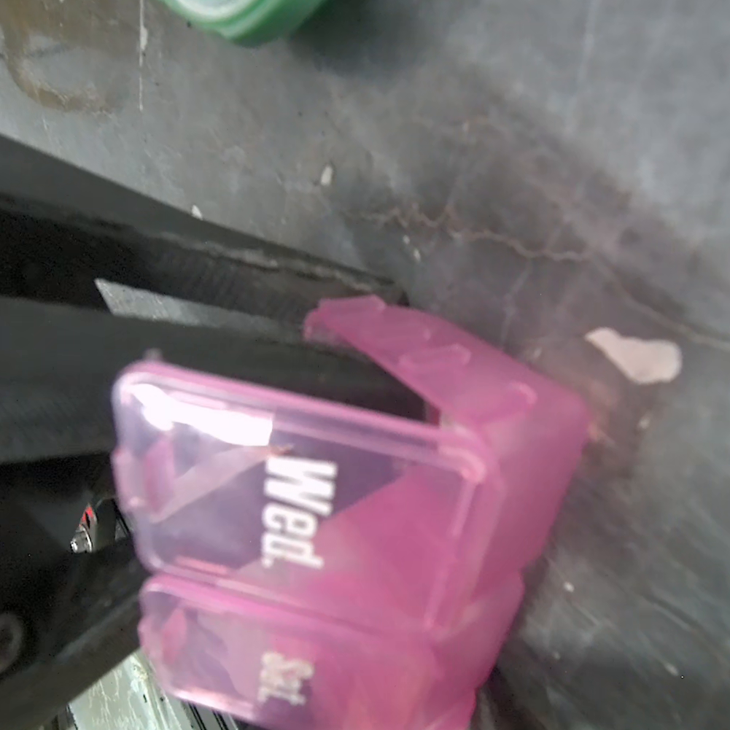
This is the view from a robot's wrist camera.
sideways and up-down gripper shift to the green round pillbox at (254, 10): 2 centimeters left and 11 centimeters up.
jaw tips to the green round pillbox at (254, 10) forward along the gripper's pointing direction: 3 centimeters.
